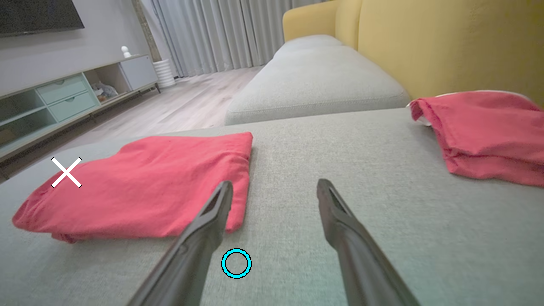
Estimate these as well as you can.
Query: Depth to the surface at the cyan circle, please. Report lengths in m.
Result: About 0.166 meters.
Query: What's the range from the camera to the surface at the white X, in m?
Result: About 0.235 meters.
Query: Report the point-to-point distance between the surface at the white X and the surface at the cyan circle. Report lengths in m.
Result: About 0.232 meters.
